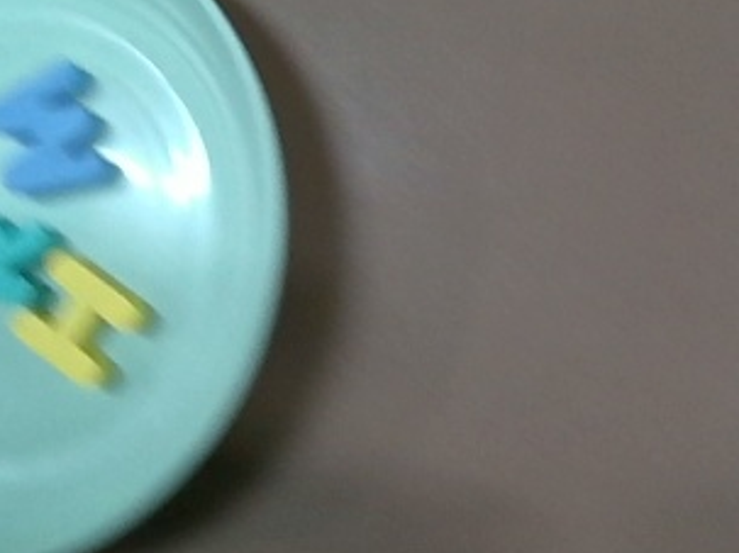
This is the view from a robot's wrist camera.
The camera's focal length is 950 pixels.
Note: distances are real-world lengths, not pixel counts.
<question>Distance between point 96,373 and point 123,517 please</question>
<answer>46 mm.</answer>
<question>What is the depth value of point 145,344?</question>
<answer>290 mm.</answer>
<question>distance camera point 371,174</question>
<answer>282 mm.</answer>
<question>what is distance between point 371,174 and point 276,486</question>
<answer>96 mm.</answer>
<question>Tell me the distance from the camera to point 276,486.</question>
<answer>283 mm.</answer>
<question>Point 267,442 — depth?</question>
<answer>285 mm.</answer>
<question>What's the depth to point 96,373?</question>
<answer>288 mm.</answer>
